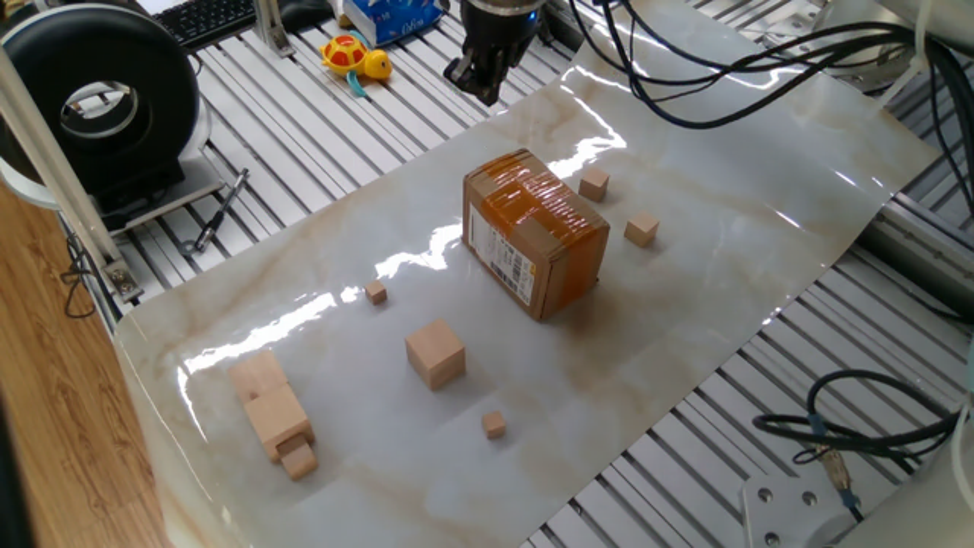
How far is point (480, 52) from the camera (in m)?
0.67
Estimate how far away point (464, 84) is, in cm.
69.1
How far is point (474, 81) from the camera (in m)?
0.70
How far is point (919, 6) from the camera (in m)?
0.37
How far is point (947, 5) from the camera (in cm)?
35.1
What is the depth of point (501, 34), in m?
0.64
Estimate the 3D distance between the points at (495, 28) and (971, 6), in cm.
38.4
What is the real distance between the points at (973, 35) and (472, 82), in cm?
44.2
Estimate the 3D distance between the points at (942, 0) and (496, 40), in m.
0.38
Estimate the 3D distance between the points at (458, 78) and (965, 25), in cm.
43.0
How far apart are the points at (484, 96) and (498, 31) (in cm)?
12.8
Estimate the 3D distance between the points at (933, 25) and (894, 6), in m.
0.03
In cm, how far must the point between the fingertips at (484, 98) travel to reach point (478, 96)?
1.7
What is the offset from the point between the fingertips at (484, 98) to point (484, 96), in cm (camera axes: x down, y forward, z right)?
0.4, -2.3, 0.0
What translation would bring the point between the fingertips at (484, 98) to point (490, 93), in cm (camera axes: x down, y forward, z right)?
0.2, -2.7, 0.7
